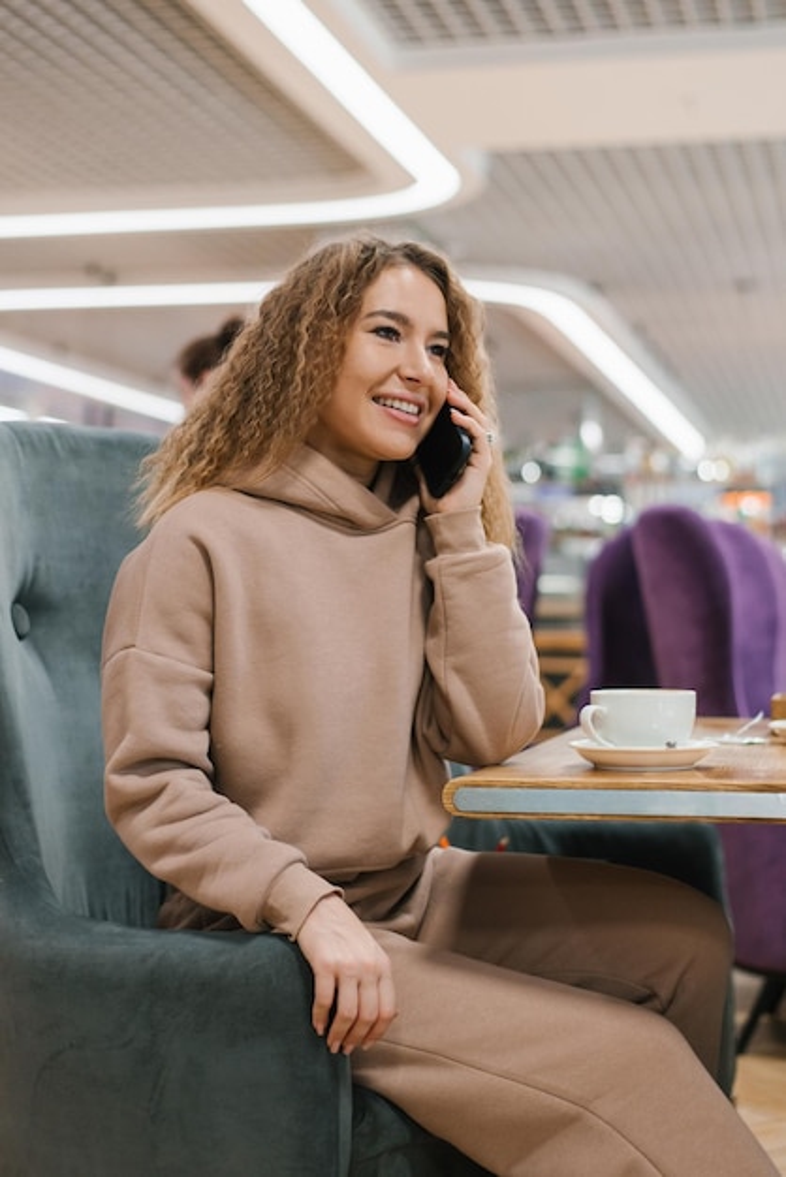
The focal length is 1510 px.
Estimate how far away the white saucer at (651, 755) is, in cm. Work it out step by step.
Opposite edges: (571, 747), (712, 751)
Actual size ≈ 13.4 cm
Size in pixels = √((712 − 571)² + (751 − 747)²) = 141 px
Distance from the camera = focal length × actual size / size in pixels = 1510 × 13.4 / 141 = 143.5 cm
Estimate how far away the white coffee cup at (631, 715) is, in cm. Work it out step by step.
Opposite edges: (579, 718), (695, 718)
Actual size ≈ 11.4 cm
Size in pixels = 695 − 579 = 116 px
Distance from the camera = focal length × actual size / size in pixels = 1510 × 11.4 / 116 = 148.4 cm
